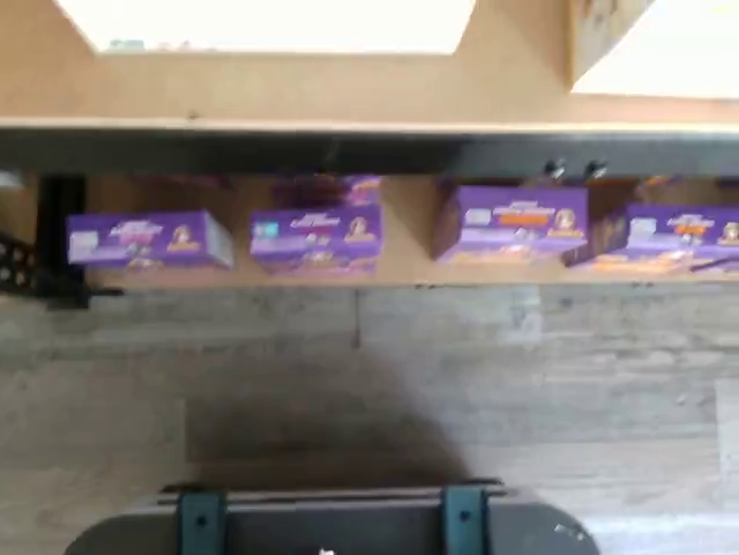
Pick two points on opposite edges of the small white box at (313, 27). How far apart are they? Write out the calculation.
Physical size ≈ 14.4 cm
Edges: (76, 27), (465, 27)
Size in pixels = 465 − 76 = 389 px
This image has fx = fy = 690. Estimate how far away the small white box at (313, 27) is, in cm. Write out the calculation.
Distance from the camera = focal length × physical size ÷ size in pixels = 690 × 14.4 ÷ 389 = 25.5 cm
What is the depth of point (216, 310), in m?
1.010
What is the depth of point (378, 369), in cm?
101.2
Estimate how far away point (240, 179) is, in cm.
94.1
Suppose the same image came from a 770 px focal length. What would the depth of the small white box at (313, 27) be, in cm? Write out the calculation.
Distance from the camera = focal length × physical size ÷ size in pixels = 770 × 14.4 ÷ 389 = 28.5 cm
